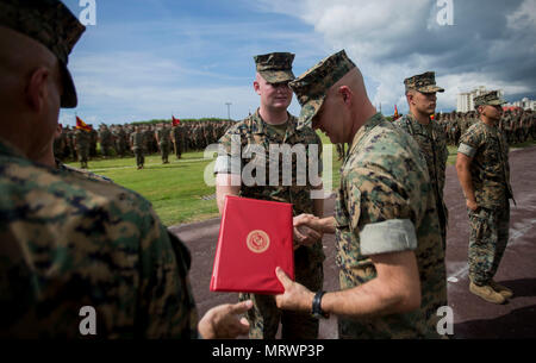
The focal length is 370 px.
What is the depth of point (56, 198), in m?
0.673
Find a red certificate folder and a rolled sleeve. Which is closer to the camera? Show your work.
Red certificate folder: at (253, 246), depth ≈ 127.7 cm
Rolled sleeve: at (388, 237), depth ≈ 98.2 cm
Compare the depths: 98.2 < 127.7
Closer: rolled sleeve
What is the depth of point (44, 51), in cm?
75.7
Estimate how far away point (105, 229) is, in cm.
69.0
